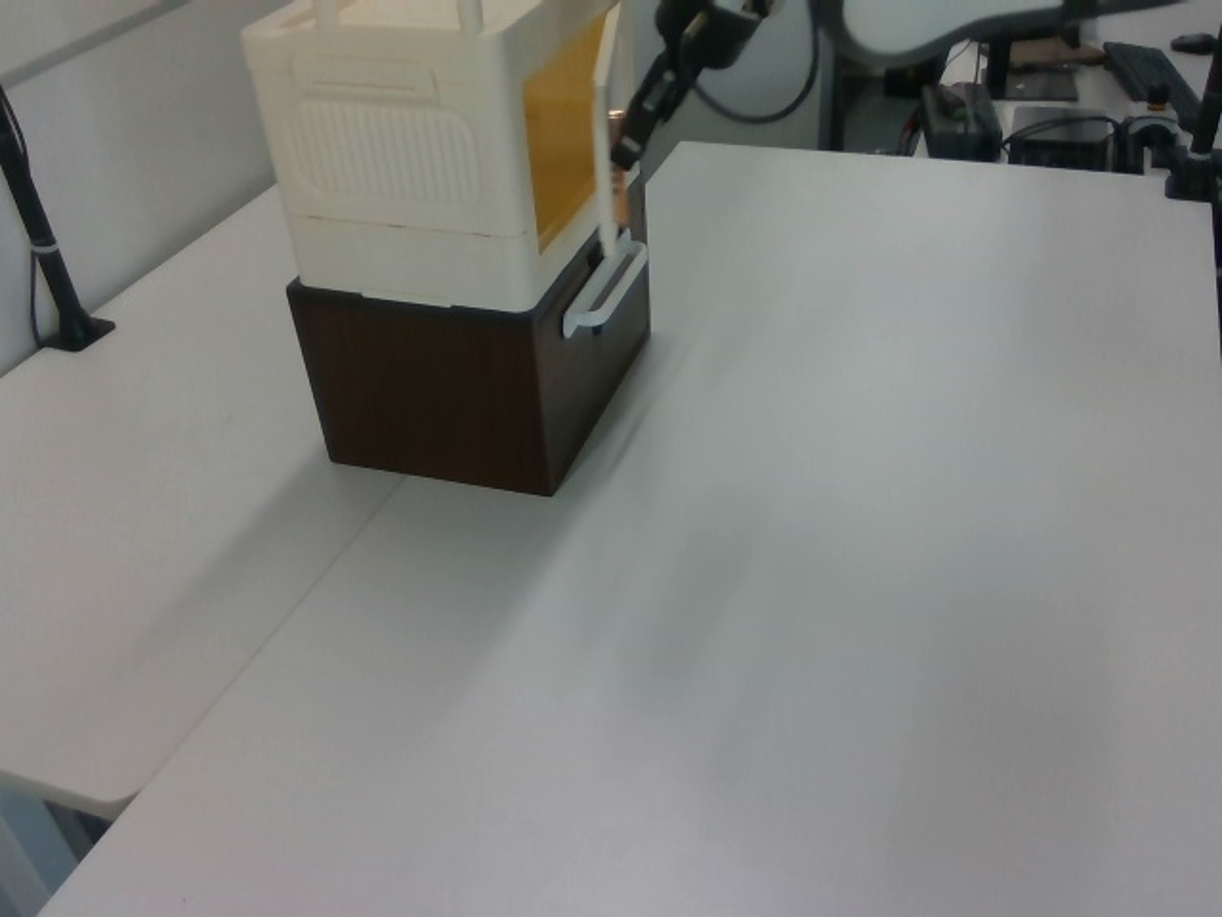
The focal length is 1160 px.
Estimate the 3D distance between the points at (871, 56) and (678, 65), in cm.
18.4
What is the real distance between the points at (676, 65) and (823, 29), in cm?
15.2
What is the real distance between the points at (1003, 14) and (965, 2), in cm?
2.7
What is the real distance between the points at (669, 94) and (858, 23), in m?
0.208
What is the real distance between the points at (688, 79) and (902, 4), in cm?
23.3
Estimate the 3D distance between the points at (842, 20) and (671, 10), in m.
0.179
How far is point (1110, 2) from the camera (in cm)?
73.4
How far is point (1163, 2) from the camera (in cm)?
73.3
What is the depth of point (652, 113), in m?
0.914
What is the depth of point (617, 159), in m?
1.004
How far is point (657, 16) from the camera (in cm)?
90.7
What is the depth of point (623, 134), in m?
0.992
